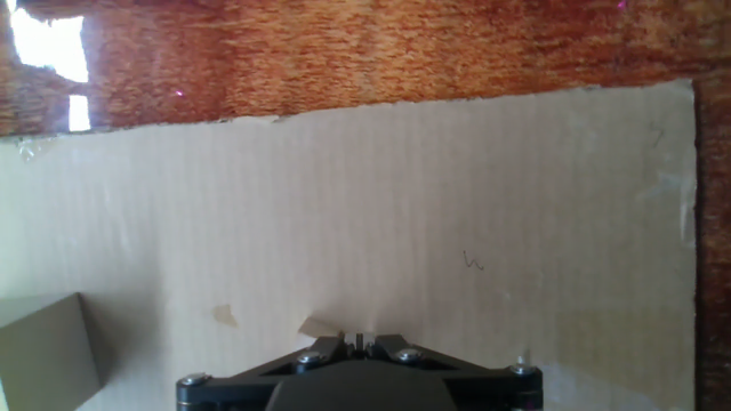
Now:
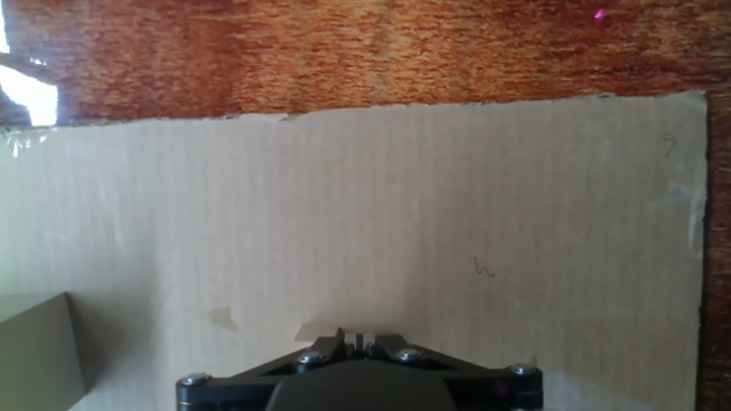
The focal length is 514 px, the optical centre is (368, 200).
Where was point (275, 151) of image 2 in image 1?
[269, 152]
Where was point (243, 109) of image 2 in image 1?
[237, 112]
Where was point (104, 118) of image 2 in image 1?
[108, 125]
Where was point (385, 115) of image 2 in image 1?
[373, 114]
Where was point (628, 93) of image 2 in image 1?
[614, 84]
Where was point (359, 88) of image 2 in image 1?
[347, 88]
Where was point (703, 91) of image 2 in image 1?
[690, 80]
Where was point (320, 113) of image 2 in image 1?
[310, 114]
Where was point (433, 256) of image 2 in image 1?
[424, 251]
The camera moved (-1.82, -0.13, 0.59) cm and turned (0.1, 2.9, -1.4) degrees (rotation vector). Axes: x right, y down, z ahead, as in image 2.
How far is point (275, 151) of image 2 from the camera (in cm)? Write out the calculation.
Same point in image 1: (269, 152)
Lens distortion: small
Corrected for the turn = (269, 152) rotated by (-0.1, -2.9, 1.4) degrees = (243, 150)
Disparity in x = 243 - 275 = -32 px
Pixels from centre = 243 - 368 = -125 px
Depth = (focal length × move right - pixels from centre × move ahead) / disparity = (514 × (-1.82) - (-125) × 0.59) / (-32) = (-935.48 - (-73.75)) / (-32) = -861.73 / (-32) = 26.9 cm
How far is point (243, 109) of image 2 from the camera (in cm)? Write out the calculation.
Same point in image 1: (237, 112)
Lens distortion: small
Corrected for the turn = (237, 112) rotated by (-0.1, -2.9, 1.4) degrees = (211, 108)
Disparity in x = 211 - 243 = -32 px
Pixels from centre = 211 - 368 = -157 px
Depth = (focal length × move right - pixels from centre × move ahead) / disparity = (514 × (-1.82) - (-157) × 0.59) / (-32) = (-935.48 - (-92.63)) / (-32) = -842.85 / (-32) = 26.3 cm
